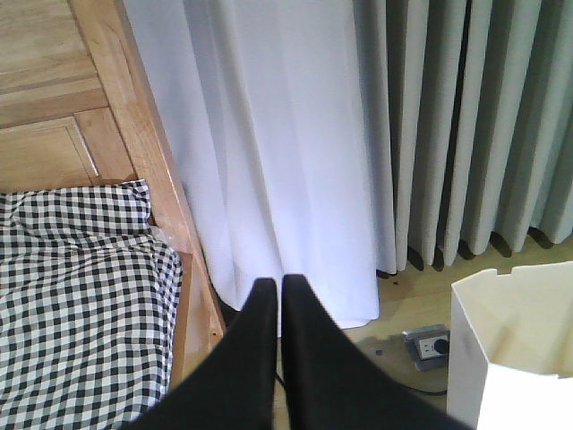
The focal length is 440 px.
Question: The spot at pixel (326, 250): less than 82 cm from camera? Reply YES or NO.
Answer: NO

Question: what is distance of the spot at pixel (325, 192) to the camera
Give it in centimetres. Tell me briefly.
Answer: The depth of the spot at pixel (325, 192) is 100.6 cm.

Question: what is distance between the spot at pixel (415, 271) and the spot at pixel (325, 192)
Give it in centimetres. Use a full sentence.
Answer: Measured point to point, the spot at pixel (415, 271) and the spot at pixel (325, 192) are 55.1 cm apart.

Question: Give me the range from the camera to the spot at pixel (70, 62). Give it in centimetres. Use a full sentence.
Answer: From the lens, the spot at pixel (70, 62) is about 72.9 cm away.

